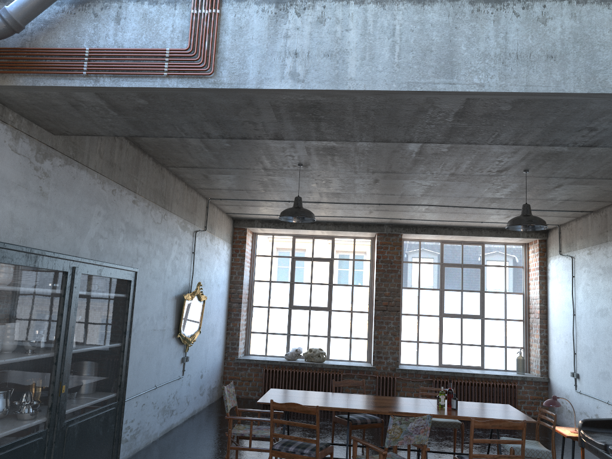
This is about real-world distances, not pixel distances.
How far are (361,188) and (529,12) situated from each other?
499 centimetres

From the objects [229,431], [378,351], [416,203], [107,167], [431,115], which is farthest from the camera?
[378,351]

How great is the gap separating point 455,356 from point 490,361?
0.77 m

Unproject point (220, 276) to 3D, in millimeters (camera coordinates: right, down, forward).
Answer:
(-1767, 973, 10996)

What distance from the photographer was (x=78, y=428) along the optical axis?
4299 millimetres

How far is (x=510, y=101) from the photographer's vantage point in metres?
3.55

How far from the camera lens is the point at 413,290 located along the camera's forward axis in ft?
40.1

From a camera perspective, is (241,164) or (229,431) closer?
(229,431)

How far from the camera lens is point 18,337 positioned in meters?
3.51

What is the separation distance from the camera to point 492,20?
347cm

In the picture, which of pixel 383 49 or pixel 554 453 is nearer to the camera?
pixel 383 49

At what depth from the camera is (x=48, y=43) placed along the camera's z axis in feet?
12.3

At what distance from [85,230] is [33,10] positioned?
2.41 metres

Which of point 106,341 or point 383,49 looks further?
point 106,341

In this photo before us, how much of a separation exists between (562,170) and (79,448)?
6.21 metres

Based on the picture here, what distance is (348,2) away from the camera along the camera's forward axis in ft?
11.8

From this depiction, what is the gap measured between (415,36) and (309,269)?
928cm

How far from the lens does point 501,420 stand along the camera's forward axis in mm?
5292

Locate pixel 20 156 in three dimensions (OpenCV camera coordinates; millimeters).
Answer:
(-2342, -600, 4341)

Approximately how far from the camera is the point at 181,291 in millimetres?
8530

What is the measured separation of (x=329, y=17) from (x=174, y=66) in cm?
110

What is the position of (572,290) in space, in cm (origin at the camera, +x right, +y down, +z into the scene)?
(494, 112, 981)

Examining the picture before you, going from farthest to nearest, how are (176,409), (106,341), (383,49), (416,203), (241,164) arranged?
(416,203)
(176,409)
(241,164)
(106,341)
(383,49)
